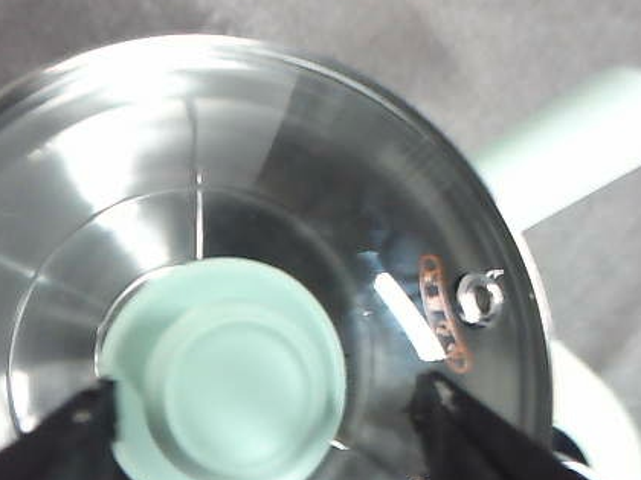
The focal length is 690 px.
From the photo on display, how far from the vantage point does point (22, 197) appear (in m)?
0.163

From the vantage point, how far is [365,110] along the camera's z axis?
0.561 ft

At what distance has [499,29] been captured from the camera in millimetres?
346

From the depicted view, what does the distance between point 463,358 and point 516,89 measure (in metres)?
0.210

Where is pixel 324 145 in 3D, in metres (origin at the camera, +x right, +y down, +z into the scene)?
(0.001, -0.024, 0.176)

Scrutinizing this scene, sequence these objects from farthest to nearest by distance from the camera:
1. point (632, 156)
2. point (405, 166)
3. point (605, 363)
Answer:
point (605, 363) → point (632, 156) → point (405, 166)

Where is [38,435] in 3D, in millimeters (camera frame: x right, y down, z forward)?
(-40, 28, 97)

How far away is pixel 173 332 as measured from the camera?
4.56 inches

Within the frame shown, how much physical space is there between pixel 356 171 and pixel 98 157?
2.55 inches

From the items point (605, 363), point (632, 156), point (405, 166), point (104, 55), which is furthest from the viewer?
point (605, 363)

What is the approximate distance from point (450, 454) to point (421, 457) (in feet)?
0.254

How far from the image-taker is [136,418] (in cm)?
12.3

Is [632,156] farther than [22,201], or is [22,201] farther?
[632,156]

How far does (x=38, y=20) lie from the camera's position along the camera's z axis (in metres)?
0.296

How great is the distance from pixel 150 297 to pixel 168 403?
24mm

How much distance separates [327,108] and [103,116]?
55mm

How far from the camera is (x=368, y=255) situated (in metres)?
0.179

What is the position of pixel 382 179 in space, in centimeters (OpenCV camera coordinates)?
(1.5, -1.5, 17.5)

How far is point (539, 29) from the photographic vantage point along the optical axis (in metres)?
0.351

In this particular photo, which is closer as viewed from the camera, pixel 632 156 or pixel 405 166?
pixel 405 166

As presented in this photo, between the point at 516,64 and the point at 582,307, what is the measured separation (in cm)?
12.1

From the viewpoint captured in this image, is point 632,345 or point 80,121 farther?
point 632,345

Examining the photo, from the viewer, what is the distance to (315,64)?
167 mm
